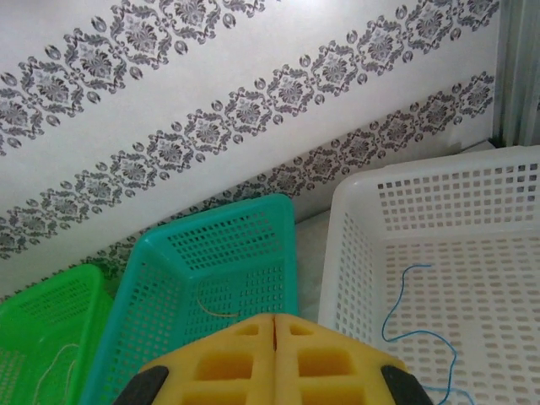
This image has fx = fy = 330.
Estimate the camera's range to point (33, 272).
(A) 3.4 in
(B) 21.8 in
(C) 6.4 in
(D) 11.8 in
(B)

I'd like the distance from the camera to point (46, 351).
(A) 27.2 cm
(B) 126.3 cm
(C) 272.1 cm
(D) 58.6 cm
(D)

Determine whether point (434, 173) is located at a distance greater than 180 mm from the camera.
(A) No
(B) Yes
(B)

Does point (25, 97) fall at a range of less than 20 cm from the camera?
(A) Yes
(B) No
(B)

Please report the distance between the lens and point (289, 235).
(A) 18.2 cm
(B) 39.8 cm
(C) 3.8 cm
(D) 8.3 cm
(B)

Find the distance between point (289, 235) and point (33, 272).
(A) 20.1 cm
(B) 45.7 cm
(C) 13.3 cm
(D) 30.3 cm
(B)

